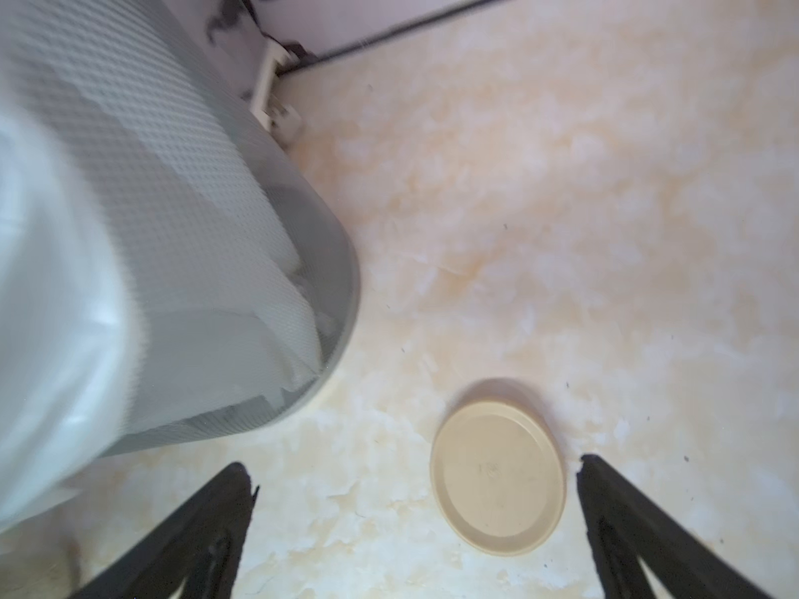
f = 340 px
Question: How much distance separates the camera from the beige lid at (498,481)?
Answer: Its depth is about 8.2 in.

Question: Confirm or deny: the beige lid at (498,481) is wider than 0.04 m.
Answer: Yes.

